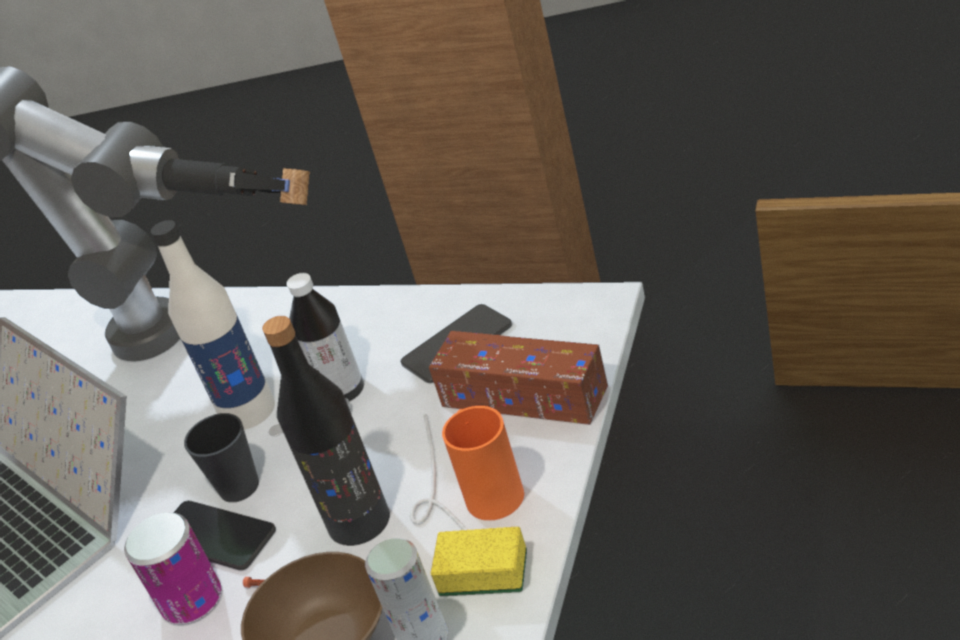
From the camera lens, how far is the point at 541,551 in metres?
1.386

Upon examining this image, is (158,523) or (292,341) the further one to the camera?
(158,523)

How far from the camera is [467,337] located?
1593 mm

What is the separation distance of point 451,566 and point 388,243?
2.289 metres

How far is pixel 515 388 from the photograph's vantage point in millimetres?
1529

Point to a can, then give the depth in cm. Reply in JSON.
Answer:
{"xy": [173, 568], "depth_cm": 136.7}

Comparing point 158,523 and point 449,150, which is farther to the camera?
point 449,150

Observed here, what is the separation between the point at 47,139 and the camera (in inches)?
64.18

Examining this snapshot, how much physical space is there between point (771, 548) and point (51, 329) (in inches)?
54.38

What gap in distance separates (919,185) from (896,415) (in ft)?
2.744

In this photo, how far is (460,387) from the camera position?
1.568m

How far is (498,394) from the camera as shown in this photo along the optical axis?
1.549 metres

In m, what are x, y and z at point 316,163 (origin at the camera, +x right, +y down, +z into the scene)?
(-0.518, -0.496, 4.025)

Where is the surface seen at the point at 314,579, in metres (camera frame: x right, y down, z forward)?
(-0.182, 0.285, 1.397)

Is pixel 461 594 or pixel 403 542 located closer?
pixel 403 542

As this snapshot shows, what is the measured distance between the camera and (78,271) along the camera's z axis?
5.753ft

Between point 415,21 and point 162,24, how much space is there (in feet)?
7.341

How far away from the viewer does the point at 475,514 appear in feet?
4.731
